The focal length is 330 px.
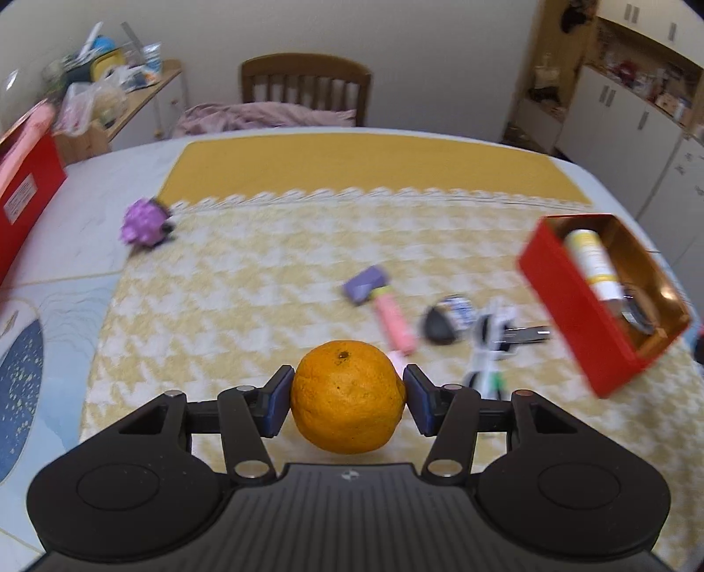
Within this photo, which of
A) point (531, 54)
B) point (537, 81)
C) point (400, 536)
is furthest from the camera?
point (537, 81)

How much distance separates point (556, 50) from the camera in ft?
6.103

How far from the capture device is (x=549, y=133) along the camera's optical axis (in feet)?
7.089

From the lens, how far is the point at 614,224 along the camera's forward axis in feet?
1.075

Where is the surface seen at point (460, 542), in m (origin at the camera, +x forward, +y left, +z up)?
(0.040, -0.018, -0.041)

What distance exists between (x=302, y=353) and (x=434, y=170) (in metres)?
0.330

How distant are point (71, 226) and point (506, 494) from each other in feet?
1.675

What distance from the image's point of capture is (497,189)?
0.423 meters

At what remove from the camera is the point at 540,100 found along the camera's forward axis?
220.8 centimetres

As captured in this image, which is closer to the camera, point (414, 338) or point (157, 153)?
point (414, 338)

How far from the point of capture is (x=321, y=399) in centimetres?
12.3

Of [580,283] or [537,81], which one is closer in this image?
[580,283]

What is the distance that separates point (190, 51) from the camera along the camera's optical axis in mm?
773

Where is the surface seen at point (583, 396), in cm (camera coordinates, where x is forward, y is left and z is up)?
(23.3, -21.3, -9.4)

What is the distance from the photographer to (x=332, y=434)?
12.1 cm

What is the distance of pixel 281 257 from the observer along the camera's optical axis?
30.6cm

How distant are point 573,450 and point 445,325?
20.2cm

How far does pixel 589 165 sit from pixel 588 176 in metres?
1.916

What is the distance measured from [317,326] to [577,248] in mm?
291

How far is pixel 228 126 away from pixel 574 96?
2504 mm

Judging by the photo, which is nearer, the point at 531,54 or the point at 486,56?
the point at 486,56

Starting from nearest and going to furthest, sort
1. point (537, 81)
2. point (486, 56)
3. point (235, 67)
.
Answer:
point (235, 67) → point (486, 56) → point (537, 81)

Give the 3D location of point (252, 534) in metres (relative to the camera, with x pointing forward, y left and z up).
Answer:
(0.042, 0.016, -0.040)
